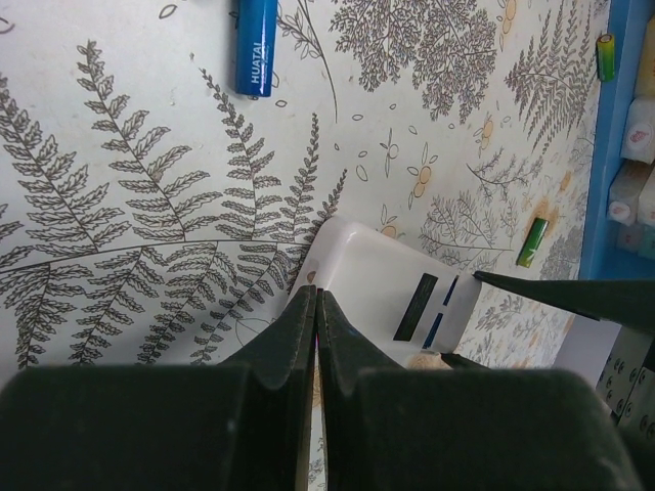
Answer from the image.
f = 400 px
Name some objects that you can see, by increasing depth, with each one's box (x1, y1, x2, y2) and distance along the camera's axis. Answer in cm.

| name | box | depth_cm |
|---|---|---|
| blue battery | [235, 0, 277, 97] | 10.5 |
| green battery | [597, 34, 615, 82] | 29.1 |
| green battery | [516, 218, 549, 268] | 33.5 |
| white plastic bottle | [608, 161, 652, 226] | 41.7 |
| blue plastic bin | [579, 0, 655, 279] | 54.1 |

